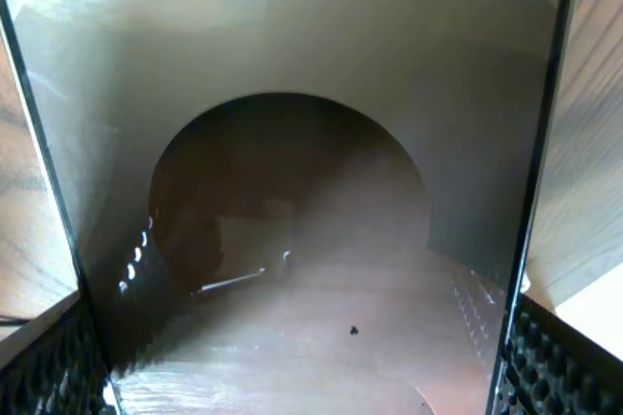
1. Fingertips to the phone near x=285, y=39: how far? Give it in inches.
2.2 in
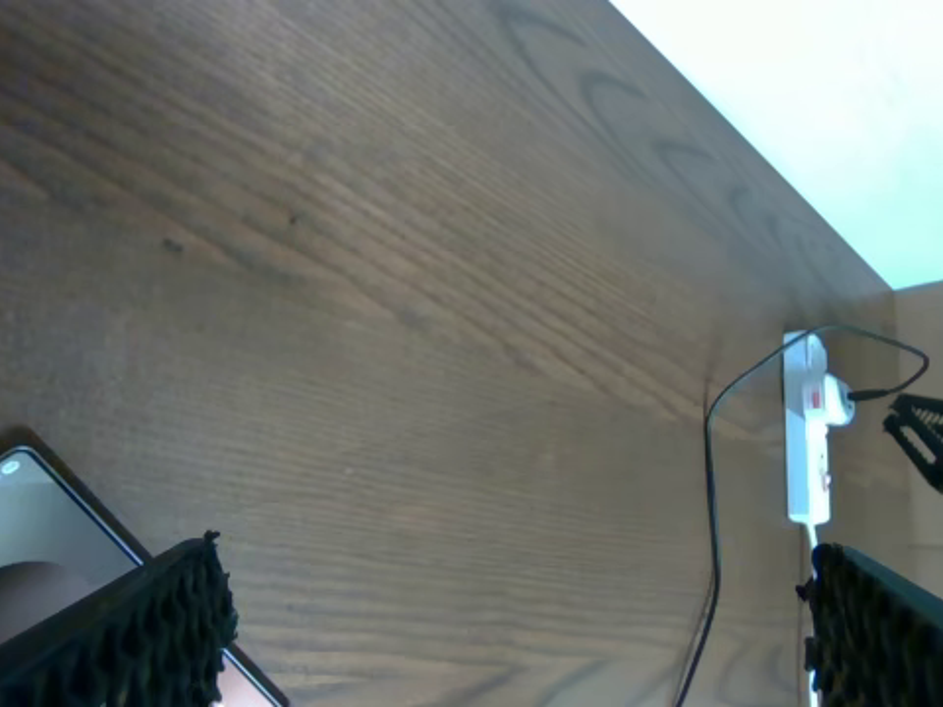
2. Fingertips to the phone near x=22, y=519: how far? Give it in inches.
8.8 in
